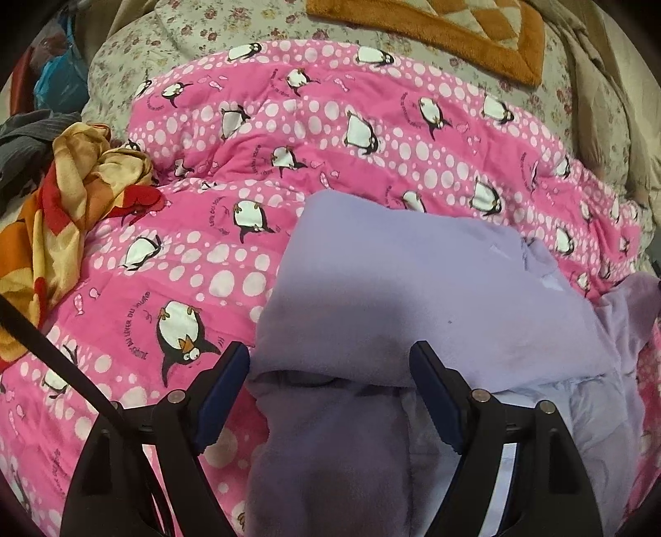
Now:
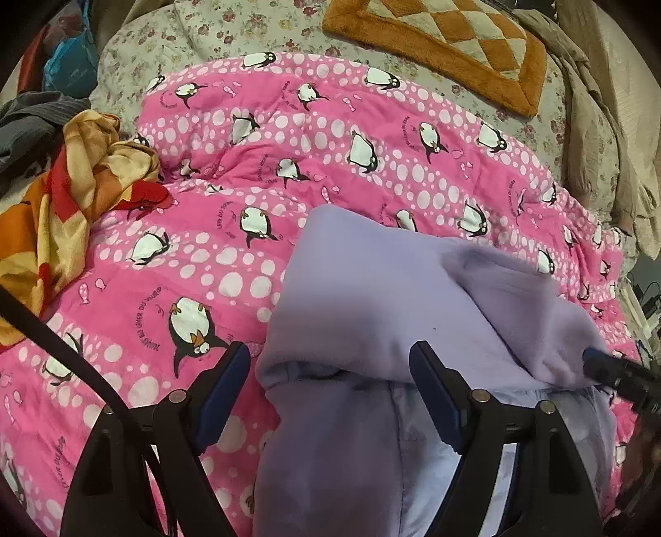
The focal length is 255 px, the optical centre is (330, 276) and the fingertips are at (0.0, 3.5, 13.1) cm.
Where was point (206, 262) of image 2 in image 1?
[196, 262]
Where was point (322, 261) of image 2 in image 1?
[317, 250]
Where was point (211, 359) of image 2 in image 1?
[202, 365]
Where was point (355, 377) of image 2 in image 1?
[355, 383]
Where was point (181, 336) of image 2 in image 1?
[169, 342]
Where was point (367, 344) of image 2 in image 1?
[368, 342]
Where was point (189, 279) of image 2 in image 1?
[178, 281]
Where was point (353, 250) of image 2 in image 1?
[351, 235]
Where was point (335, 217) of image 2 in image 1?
[332, 202]
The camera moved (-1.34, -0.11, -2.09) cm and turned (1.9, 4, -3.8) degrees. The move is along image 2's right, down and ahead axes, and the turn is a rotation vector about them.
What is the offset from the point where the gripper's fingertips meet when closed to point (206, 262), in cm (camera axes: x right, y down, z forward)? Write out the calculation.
Match in image 1: (196, 262)
Lens distortion: too large to triangulate
Depth by eye ≈ 19.3 cm
Right of the camera ≈ -10.3 cm
Down from the camera ≈ -1.1 cm
From the fingertips = (right, down, depth) - fingertips = (-10.3, -1.1, 19.3) - (0.0, 3.5, 13.1) = (-10.3, -4.6, 6.2) cm
Between the fingers? no
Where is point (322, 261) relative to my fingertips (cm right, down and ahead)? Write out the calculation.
Match in image 1: (317, 250)
Lens distortion: small
With the camera's turn undone = (317, 250) rotated by (-1.9, -4, 3.8) degrees = (301, 257)
Parallax in x = 301 - 322 = -21 px
Pixels from centre = 301 - 330 = -29 px
Depth = (focal length · move right - pixels from centre · move ahead) / parallax = (255 · (-1.34) - (-29) · (-2.09)) / (-21) = (-341.7 - 60.61) / (-21) = -402.31 / (-21) = 19.2 cm
Right of the camera = (x - centre x) · depth / focal length = (322 - 330) · 19.2 / 255 = -0.6 cm
Down from the camera = (y - centre y) · depth / focal length = (261 - 276) · 19.2 / 255 = -1.1 cm
From the fingertips = (right, down, depth) - fingertips = (-0.6, -1.1, 19.2) - (0.0, 3.5, 13.1) = (-0.6, -4.6, 6.1) cm
Between the fingers? no
